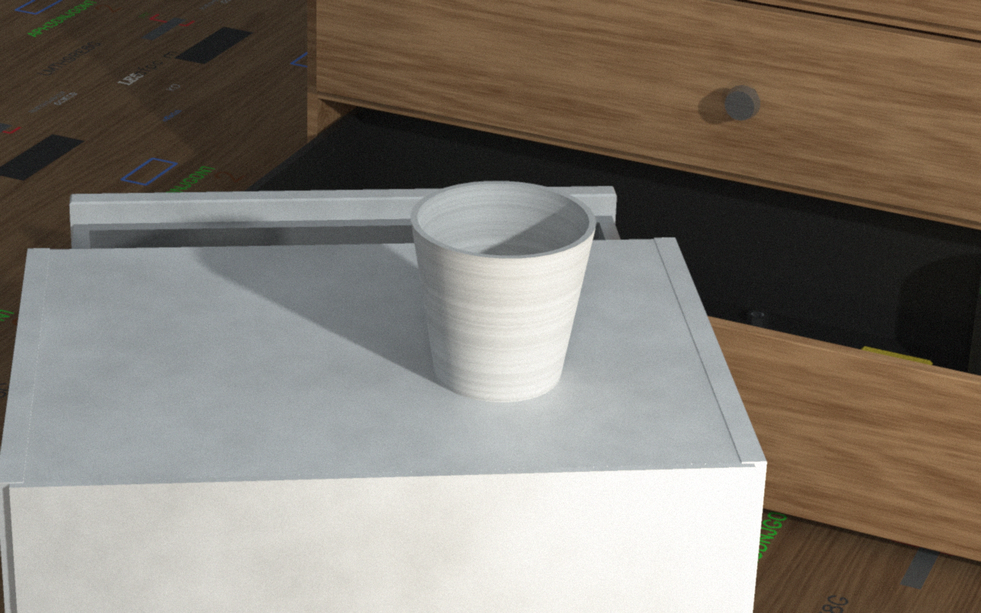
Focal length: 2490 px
Estimate the camera's range to the spot at (0, 427). Answer in a sentence.
Answer: The picture puts the spot at (0, 427) at a depth of 189.8 centimeters.
I'd like the distance from the camera to the cup at (500, 298). Answer in a sentence.
Answer: Seen from the camera, the cup at (500, 298) lies at a depth of 105.6 centimeters.
Looking at this photo, what's the depth of the spot at (408, 181)? Answer in a sentence.
Answer: The camera depth at the spot at (408, 181) is 218.1 centimeters.
Depth to the spot at (545, 492), please. Answer in a sentence.
Answer: From where the picture was taken, the spot at (545, 492) is about 103.9 centimeters away.
Looking at this photo, what's the depth of the spot at (369, 369)? Answer in a sentence.
Answer: The spot at (369, 369) is at a depth of 111.1 centimeters.
Measured from the camera, is the spot at (100, 189) farther than the spot at (621, 345)? True or false?
Answer: true
What depth does the camera see the spot at (375, 520) at? Answer in a sentence.
Answer: The estimated depth of the spot at (375, 520) from the camera is 103.7 centimeters.
How far is the cup at (500, 298) away from the spot at (408, 181)? Answer in a sentence.
Answer: The distance separating the cup at (500, 298) and the spot at (408, 181) is roughly 113.3 centimeters.
